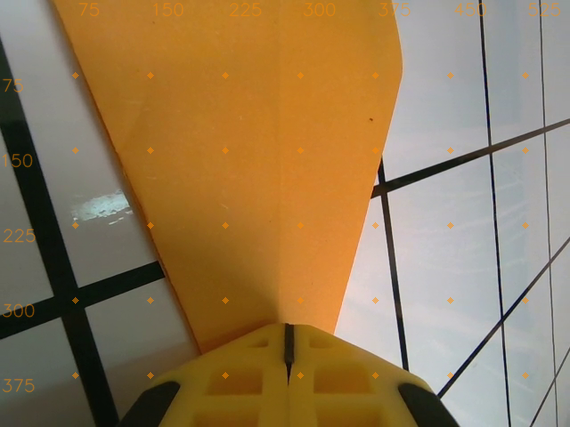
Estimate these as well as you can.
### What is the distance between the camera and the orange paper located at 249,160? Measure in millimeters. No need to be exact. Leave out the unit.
85

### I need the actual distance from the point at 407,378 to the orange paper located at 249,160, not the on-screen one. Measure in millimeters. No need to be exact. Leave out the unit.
57

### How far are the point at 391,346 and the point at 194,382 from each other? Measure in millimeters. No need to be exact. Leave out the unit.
91

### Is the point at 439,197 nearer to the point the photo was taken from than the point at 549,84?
yes

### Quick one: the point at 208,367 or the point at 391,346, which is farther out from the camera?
point at 391,346

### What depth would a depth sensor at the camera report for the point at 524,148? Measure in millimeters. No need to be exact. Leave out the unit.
221

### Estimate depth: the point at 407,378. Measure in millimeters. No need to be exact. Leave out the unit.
65

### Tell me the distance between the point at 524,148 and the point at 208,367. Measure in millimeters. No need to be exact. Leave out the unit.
237

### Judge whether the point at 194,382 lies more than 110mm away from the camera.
no

